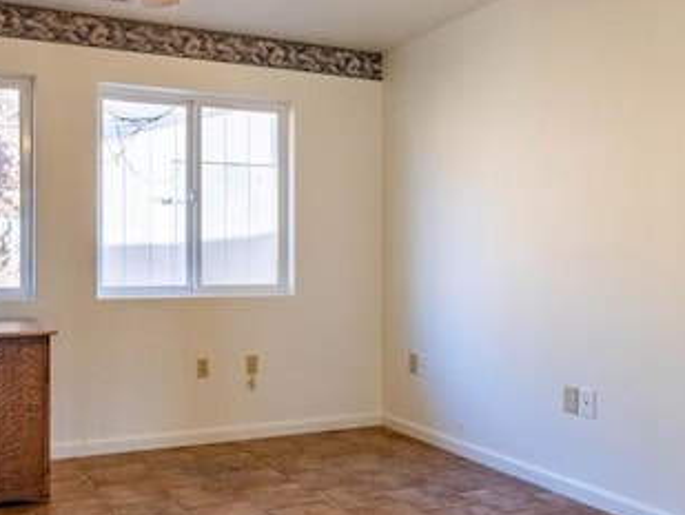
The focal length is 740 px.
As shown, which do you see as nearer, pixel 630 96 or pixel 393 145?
pixel 630 96

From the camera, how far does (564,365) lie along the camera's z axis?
11.4ft

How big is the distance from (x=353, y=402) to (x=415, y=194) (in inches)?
53.4

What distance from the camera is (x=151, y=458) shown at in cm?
382

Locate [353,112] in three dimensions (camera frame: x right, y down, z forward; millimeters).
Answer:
(57, -908, 4669)

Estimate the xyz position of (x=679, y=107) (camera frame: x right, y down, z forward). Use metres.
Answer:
(1.27, -0.57, 2.97)

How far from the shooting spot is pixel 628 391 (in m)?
3.17

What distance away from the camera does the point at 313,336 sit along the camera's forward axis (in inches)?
178

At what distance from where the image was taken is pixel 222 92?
4.25 meters

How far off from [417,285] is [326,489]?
147 centimetres

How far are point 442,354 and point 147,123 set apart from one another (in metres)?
2.12

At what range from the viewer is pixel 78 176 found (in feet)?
12.5

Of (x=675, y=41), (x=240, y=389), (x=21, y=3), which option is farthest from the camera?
(x=240, y=389)

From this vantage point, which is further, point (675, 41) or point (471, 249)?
point (471, 249)

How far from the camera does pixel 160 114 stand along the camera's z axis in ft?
13.7

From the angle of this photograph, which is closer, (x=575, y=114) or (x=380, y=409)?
(x=575, y=114)

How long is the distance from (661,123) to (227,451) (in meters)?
2.64

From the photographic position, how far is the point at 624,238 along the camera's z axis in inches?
126

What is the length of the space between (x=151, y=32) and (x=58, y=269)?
1.41 m

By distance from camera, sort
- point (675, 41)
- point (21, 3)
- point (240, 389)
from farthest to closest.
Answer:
point (240, 389) > point (21, 3) > point (675, 41)

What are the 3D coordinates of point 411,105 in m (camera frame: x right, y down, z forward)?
(0.40, -0.91, 4.49)

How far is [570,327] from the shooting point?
11.3ft

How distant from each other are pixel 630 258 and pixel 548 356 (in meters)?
0.63
